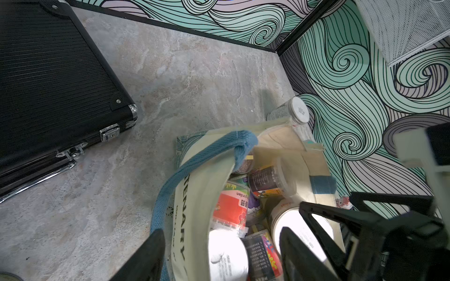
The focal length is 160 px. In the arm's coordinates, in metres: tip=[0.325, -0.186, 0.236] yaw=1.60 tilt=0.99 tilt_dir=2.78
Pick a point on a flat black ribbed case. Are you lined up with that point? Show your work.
Flat black ribbed case: pixel (48, 84)
Where the gripper would land, going straight down: (156, 222)
Gap right in the image ~ -0.172 m
Gap up in the image ~ 0.160 m
Image right, in the arm's axes = (cos(yaw), sin(yaw)) = (cos(1.60), sin(1.60)) = (-0.029, 1.000)
Image up, in the arm's axes = (-sin(yaw), cos(yaw)) = (-1.000, -0.029)
Move = gap right * image right + gap up * image up = -0.172 * (-0.029, 1.000) + 0.160 * (-1.000, -0.029) = (-0.155, -0.177) m
Goal = tip + move = (0.325, -0.186) + (-0.155, -0.177) = (0.170, -0.363) m
Length of the move = sqrt((-0.155)**2 + (-0.177)**2) = 0.235 m
Lined up (within 0.02 m)? 0.235 >= 0.02, so no
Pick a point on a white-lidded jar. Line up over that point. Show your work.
White-lidded jar: pixel (229, 253)
Where the gripper would land, going straight down: (156, 222)
Gap right in the image ~ 0.086 m
Gap up in the image ~ -0.035 m
Image right, in the arm's axes = (cos(yaw), sin(yaw)) = (cos(1.60), sin(1.60)) = (-0.029, 1.000)
Image up, in the arm's axes = (-sin(yaw), cos(yaw)) = (-1.000, -0.029)
Move = gap right * image right + gap up * image up = 0.086 * (-0.029, 1.000) + (-0.035) * (-1.000, -0.029) = (0.033, 0.087) m
Goal = tip + move = (0.325, -0.186) + (0.033, 0.087) = (0.358, -0.099) m
Length of the move = sqrt(0.033**2 + 0.087**2) = 0.093 m
Already lined up (within 0.02 m)? 0.093 >= 0.02, so no
